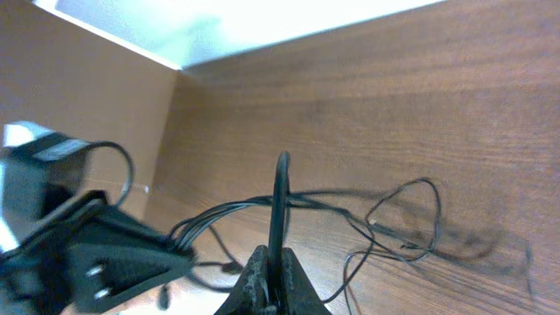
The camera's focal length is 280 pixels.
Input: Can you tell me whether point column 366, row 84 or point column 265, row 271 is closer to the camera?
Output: point column 265, row 271
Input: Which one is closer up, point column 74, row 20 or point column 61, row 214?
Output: point column 61, row 214
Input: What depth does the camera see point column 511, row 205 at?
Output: 13.0in
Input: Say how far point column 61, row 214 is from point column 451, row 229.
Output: 16.3in
